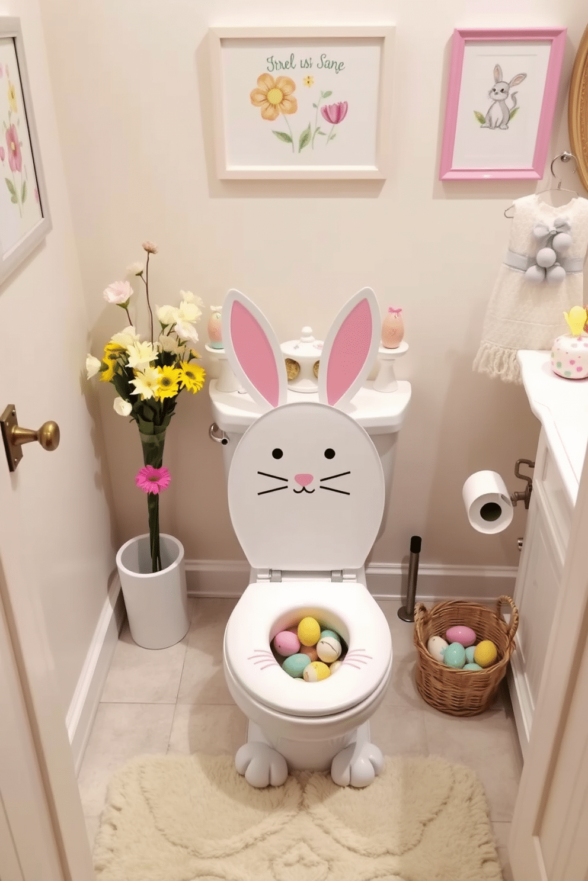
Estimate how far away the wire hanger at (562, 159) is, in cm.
167.2
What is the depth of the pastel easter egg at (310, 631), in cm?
180.6
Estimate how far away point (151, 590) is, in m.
2.119
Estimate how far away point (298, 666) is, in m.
1.761
